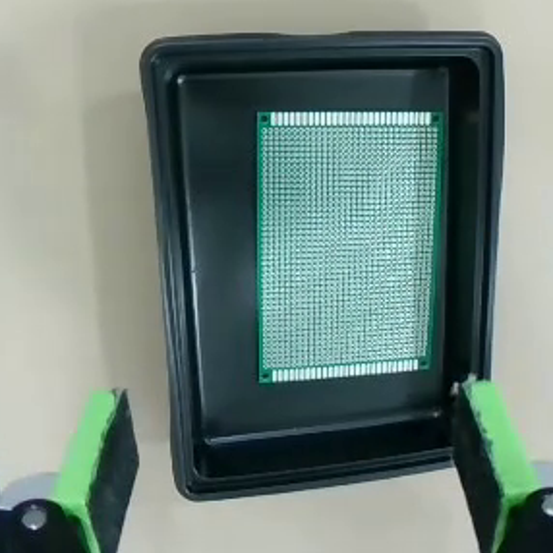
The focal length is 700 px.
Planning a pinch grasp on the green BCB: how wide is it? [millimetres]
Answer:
79 mm
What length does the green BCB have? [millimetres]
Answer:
119 mm
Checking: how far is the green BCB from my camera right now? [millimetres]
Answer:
296 mm
